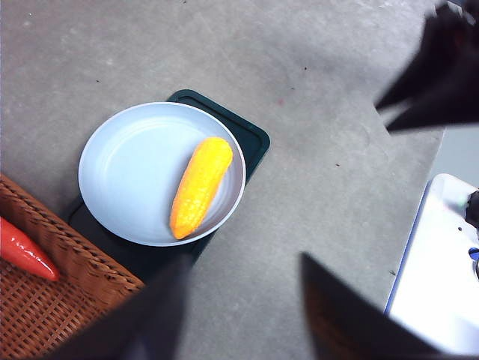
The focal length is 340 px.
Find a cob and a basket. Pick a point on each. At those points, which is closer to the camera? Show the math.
Cob: at (200, 185), depth: about 42.4 cm
Basket: at (53, 300), depth: about 36.2 cm
Depths: 36.2 < 42.4
Answer: basket
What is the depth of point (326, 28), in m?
0.639
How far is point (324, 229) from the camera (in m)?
0.455
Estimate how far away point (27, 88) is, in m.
0.485
